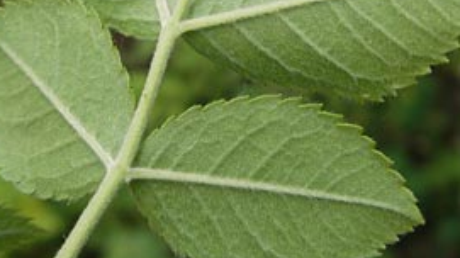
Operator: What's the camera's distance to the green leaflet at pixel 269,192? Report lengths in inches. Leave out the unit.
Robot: 6.5
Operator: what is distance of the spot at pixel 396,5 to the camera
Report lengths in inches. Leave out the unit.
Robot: 6.4
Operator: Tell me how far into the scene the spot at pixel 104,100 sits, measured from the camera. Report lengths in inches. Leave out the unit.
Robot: 6.8
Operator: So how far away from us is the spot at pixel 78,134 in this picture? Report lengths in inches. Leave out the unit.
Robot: 6.8
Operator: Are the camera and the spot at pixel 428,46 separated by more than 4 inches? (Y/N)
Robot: Y
